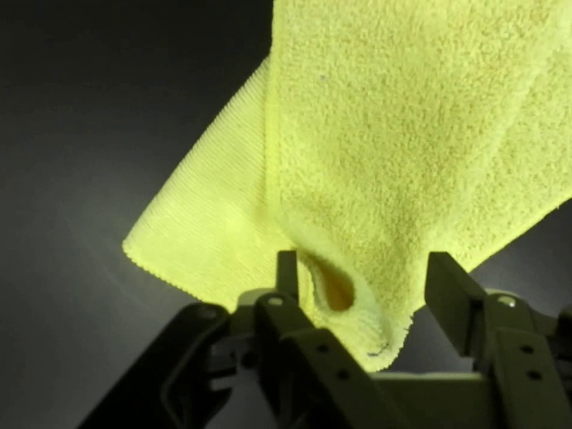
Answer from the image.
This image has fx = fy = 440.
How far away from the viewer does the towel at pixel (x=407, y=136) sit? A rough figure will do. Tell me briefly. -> 0.18 meters or so.
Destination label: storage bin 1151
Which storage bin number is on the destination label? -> Bin 1151
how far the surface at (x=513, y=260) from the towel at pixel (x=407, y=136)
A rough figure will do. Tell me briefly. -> I'd say 0.08 meters.
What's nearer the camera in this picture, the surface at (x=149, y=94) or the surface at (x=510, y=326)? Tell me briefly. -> The surface at (x=510, y=326) is nearer.
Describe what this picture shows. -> A rumpled, folded yellow cloth lies on a dark surface, with the black fingers of a gripper reaching in from the bottom of the view.
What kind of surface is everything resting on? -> A plain, dark surface
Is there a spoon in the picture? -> No, there isn't.
